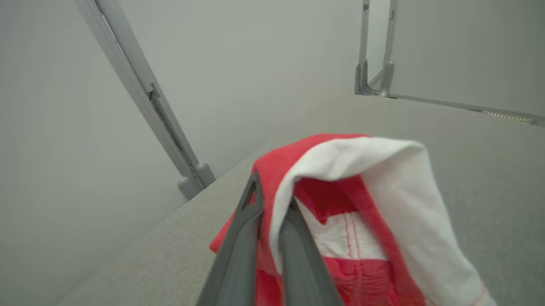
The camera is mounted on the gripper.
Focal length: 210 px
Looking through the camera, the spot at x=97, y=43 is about 38.0cm away.
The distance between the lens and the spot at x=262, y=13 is 60.0cm.
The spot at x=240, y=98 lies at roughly 65.3cm from the camera.
